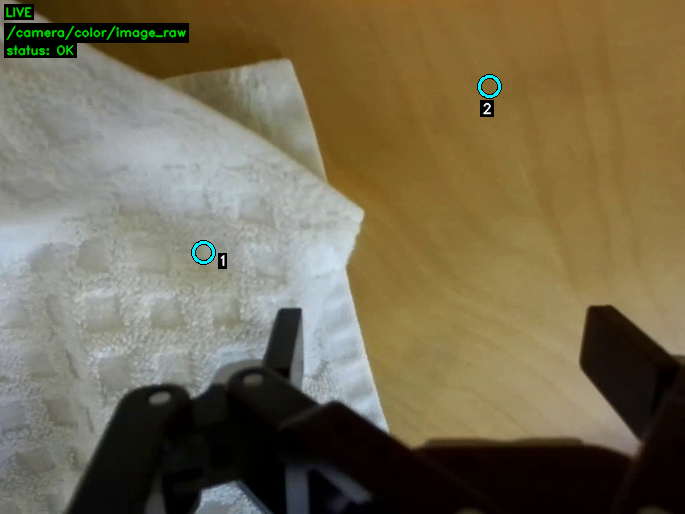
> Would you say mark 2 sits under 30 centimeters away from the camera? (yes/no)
Yes.
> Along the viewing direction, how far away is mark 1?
16.5 centimeters.
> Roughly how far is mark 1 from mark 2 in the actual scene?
11.5 centimeters.
